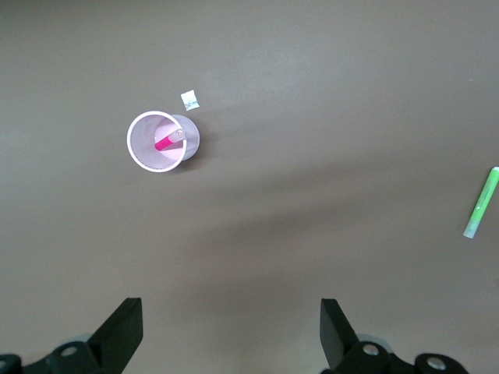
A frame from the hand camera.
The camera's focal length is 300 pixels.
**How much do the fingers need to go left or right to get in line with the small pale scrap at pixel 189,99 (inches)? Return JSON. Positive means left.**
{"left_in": 3.9}

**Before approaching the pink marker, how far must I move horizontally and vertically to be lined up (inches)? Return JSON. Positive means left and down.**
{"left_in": 3.8, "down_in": -4.6}

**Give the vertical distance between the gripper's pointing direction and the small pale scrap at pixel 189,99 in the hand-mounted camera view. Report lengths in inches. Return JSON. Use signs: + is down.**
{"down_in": -7.4}

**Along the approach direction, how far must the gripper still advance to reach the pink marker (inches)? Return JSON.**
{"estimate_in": 10.9}

